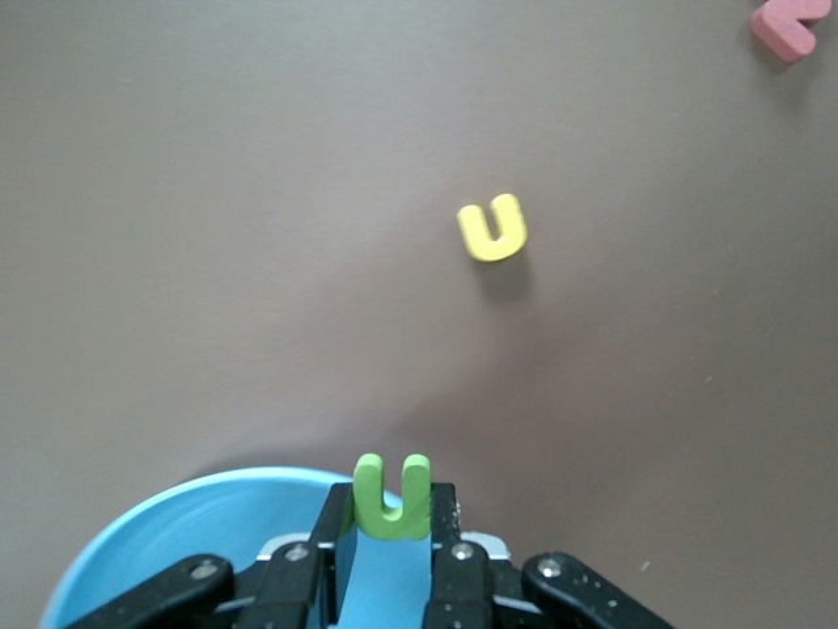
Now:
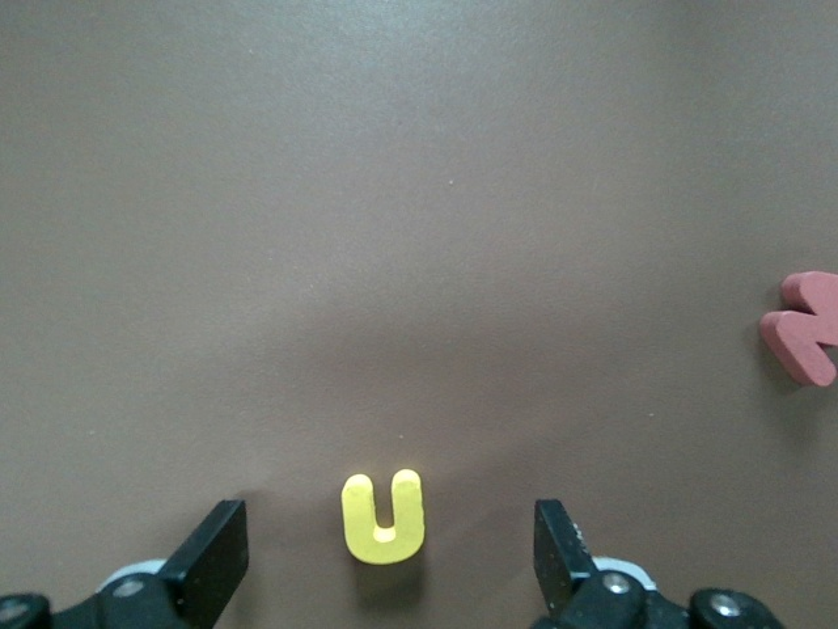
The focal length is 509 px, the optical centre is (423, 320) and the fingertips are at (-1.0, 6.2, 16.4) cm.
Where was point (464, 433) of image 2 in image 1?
[538, 158]
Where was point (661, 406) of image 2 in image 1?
[682, 108]
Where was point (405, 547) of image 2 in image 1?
[514, 244]
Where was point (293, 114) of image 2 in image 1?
out of view
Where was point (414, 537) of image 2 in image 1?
[519, 236]
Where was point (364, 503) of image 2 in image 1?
[477, 223]
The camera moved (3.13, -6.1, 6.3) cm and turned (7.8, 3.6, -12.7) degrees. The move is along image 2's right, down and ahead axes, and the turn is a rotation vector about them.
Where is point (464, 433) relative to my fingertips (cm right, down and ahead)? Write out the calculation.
In image 1: (538, 158)
Lens distortion: small
Corrected for the turn = (538, 158) rotated by (-7.8, -3.6, 12.7) degrees = (526, 257)
Parallax in y = 257 - 433 = -176 px
Pixels from centre = 257 - 320 = -63 px
Depth = (focal length * move down - pixels from centre * move ahead) / parallax = (509 * (-6.1) - (-63) * 6.3) / (-176) = (-3104.9 - (-396.9)) / (-176) = -2708 / (-176) = 15.4 cm
Right of the camera = (x - centre x) * depth / focal length = (464 - 423) * 15.4 / 509 = 1.2 cm
Down from the camera = (y - centre y) * depth / focal length = (433 - 320) * 15.4 / 509 = 3.4 cm
Offset = (right, down, depth) - fingertips = (1.2, 3.4, 15.4) - (-1.0, 6.2, 16.4) = (2.2, -2.8, -1.0) cm
Between the fingers? no
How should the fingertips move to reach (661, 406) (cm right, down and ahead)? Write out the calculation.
In image 1: (682, 108)
Lens distortion: small
Corrected for the turn = (682, 108) rotated by (-7.8, -3.6, 12.7) degrees = (664, 243)
Parallax in y = 243 - 406 = -163 px
Pixels from centre = 243 - 320 = -77 px
Depth = (focal length * move down - pixels from centre * move ahead) / parallax = (509 * (-6.1) - (-77) * 6.3) / (-163) = (-3104.9 - (-485.1)) / (-163) = -2619.8 / (-163) = 16.1 cm
Right of the camera = (x - centre x) * depth / focal length = (661 - 423) * 16.1 / 509 = 7.5 cm
Down from the camera = (y - centre y) * depth / focal length = (406 - 320) * 16.1 / 509 = 2.7 cm
Offset = (right, down, depth) - fingertips = (7.5, 2.7, 16.1) - (-1.0, 6.2, 16.4) = (8.5, -3.5, -0.3) cm
Between the fingers? no
